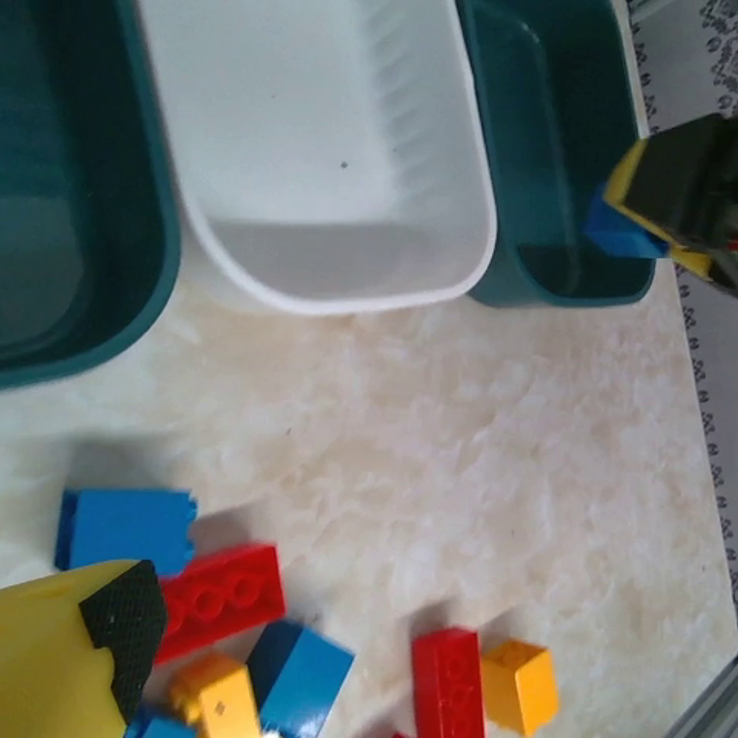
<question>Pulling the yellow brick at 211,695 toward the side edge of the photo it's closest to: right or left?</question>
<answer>Left.</answer>
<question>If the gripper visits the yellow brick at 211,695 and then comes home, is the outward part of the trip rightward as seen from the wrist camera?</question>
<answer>No.</answer>
